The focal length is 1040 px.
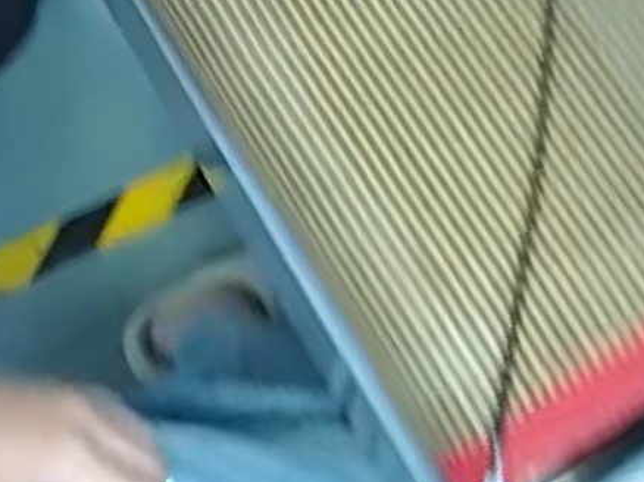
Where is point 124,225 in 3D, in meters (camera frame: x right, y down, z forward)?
(-0.195, -0.015, 1.020)

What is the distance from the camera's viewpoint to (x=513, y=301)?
1.398 feet

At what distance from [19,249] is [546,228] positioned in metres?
0.681

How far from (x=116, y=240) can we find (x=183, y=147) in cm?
11.6

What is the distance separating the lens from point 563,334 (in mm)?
424

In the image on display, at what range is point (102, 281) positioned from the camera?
3.260 feet

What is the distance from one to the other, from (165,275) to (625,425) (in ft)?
2.076

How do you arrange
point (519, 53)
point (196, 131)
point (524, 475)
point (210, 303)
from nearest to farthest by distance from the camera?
point (524, 475) < point (519, 53) < point (210, 303) < point (196, 131)

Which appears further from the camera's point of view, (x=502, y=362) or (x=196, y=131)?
(x=196, y=131)

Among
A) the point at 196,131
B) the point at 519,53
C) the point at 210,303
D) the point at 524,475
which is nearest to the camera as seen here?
the point at 524,475

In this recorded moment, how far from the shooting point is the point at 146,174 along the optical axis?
103.8 cm

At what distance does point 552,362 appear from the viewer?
42.1cm

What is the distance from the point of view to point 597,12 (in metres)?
0.461

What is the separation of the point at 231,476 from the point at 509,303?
0.615 feet

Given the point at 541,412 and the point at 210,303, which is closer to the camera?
the point at 541,412

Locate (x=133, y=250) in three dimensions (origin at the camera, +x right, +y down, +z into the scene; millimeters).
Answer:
(-183, 10, 1006)

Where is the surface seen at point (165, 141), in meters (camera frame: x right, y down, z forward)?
(-0.159, -0.100, 1.047)

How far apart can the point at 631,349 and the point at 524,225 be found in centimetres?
6.3

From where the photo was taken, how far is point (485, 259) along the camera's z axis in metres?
0.434

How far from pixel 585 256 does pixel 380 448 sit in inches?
7.89

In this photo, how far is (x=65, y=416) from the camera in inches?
15.68

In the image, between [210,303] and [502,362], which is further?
[210,303]

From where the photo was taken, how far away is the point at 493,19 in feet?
1.498
